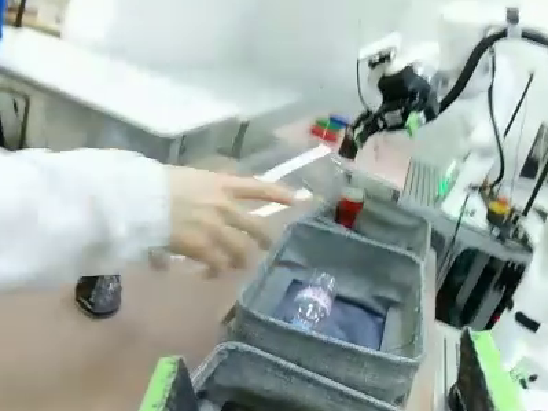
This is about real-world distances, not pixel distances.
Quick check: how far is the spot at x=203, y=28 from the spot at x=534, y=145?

195 cm

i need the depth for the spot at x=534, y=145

237 cm

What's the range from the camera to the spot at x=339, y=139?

229 cm

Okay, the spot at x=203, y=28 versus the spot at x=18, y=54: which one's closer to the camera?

the spot at x=18, y=54

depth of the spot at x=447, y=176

250 cm

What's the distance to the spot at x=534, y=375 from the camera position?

89 cm

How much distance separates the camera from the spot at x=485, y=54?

81 cm

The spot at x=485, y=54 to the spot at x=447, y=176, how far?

178 cm

